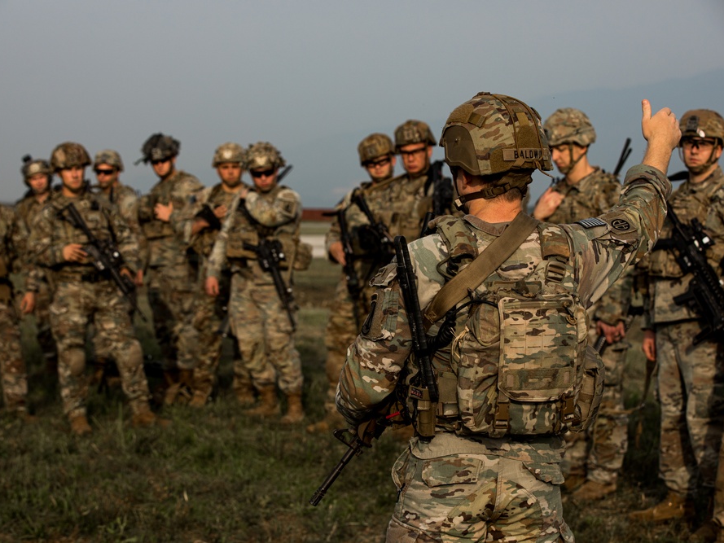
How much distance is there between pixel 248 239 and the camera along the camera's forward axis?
796 centimetres

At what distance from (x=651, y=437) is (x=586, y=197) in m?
2.60

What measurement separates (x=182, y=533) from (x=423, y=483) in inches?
119

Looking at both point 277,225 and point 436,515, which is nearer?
point 436,515

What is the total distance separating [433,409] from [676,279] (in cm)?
332

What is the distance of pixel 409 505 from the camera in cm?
280

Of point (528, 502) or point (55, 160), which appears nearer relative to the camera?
point (528, 502)

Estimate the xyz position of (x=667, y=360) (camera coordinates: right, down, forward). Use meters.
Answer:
(2.19, 0.64, 5.60)

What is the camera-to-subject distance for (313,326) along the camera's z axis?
13570 millimetres

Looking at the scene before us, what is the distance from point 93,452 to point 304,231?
40225mm

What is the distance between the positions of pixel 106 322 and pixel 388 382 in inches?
216

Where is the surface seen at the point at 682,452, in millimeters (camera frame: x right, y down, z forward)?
(2274, 1282, 5523)

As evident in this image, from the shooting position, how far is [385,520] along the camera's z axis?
553 cm

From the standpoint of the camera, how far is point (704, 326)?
5.30m

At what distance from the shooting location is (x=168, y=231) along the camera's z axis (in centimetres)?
975

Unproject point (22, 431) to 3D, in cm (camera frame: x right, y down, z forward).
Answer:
(-337, 158, 758)

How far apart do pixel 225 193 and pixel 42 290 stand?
132 inches

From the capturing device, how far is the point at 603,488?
602 centimetres

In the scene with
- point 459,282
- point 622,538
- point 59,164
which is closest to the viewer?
point 459,282

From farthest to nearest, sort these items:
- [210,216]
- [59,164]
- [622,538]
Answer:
[210,216], [59,164], [622,538]

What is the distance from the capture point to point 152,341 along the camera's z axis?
39.5ft

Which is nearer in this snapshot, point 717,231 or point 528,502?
point 528,502

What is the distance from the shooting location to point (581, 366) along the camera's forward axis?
2.82 meters
